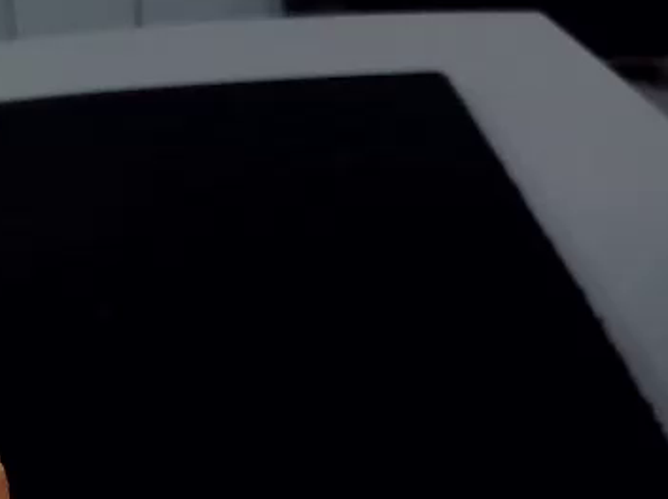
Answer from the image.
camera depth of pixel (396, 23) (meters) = 1.07
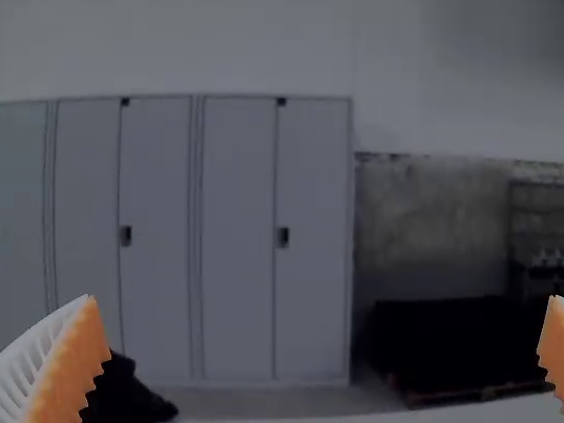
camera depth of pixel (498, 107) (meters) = 2.95
